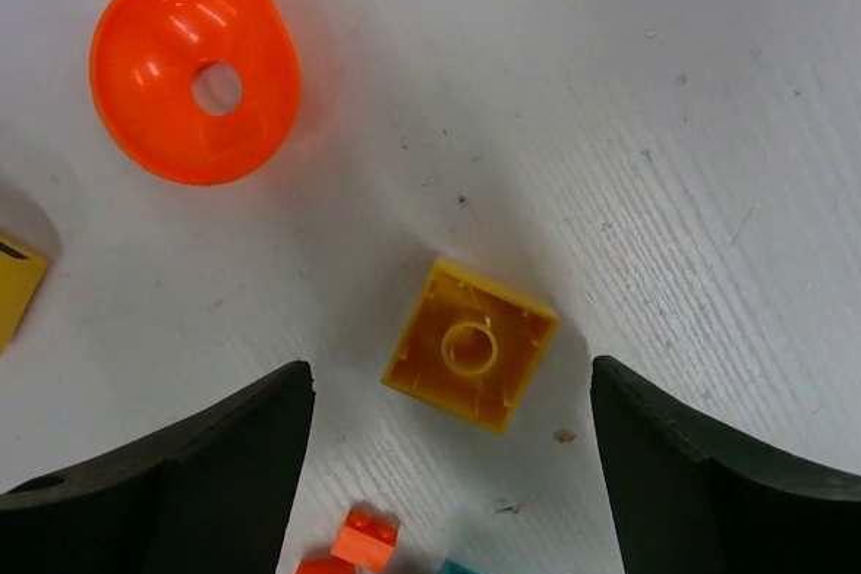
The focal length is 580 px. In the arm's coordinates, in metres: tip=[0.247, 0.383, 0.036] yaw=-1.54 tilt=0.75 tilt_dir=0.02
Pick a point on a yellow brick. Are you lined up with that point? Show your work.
Yellow brick: pixel (476, 338)
Spot straight below the gripper: (451, 370)
Gap right in the picture ≈ 0.006 m
Gap up in the picture ≈ 0.011 m
Picture right, in the arm's axes = (cos(yaw), sin(yaw)) = (cos(-1.54), sin(-1.54)) = (0.031, -1.000)
Picture up, in the arm's axes = (-sin(yaw), cos(yaw)) = (1.000, 0.031)
Move = gap right * picture right + gap up * picture up = 0.006 * (0.031, -1.000) + 0.011 * (1.000, 0.031) = (0.011, -0.006) m
Goal = tip + move = (0.247, 0.383) + (0.011, -0.006) = (0.258, 0.377) m
Distance to move = sqrt(0.011^2 + (-0.006)^2) = 0.013 m
Lined up (within 0.02 m)? 0.013 < 0.02, so yes
